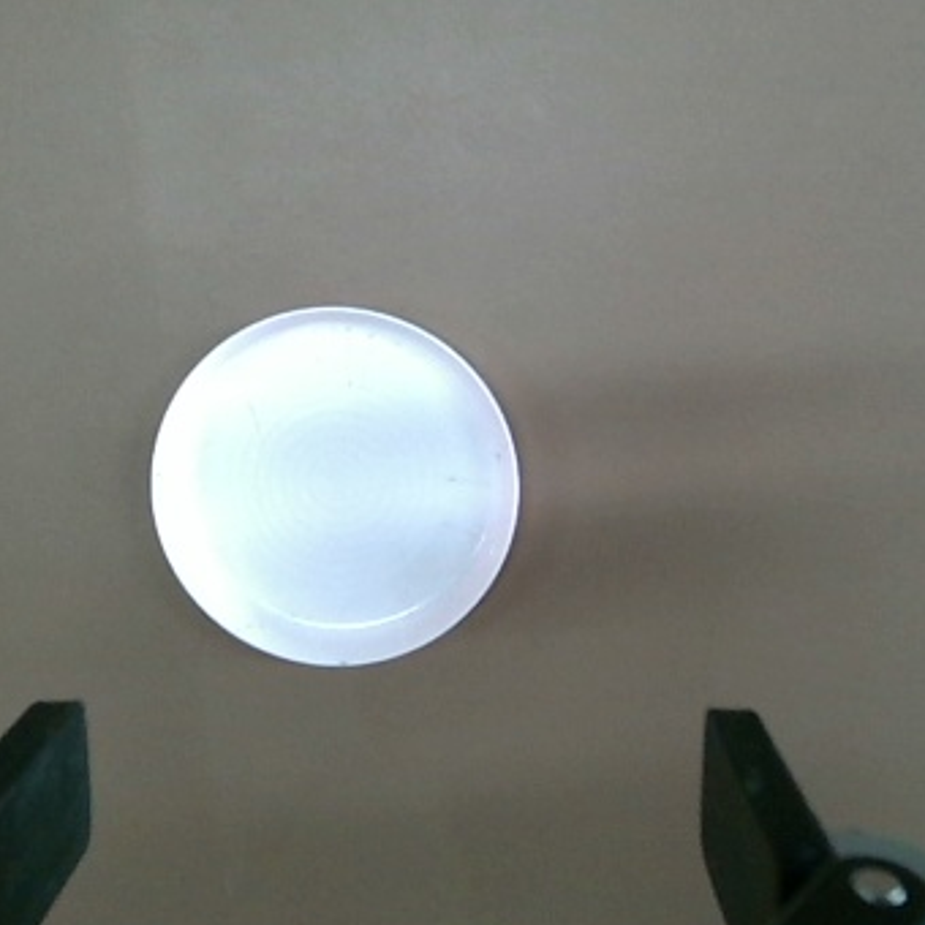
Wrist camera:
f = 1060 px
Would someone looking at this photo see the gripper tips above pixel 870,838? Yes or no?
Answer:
Yes.
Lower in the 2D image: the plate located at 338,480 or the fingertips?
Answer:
In the 2D image, the fingertips appear lower than the plate located at 338,480.
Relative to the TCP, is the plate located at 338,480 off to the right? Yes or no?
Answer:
No.
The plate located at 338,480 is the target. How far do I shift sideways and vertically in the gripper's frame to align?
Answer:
To line the gripper up with the plate located at 338,480 in its own frame, it should move 5.6 cm to the left and 5.2 cm down.
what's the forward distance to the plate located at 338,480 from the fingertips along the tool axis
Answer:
In the pointing direction, the distance still to close between the jaws and the plate located at 338,480 is 37.9 cm.
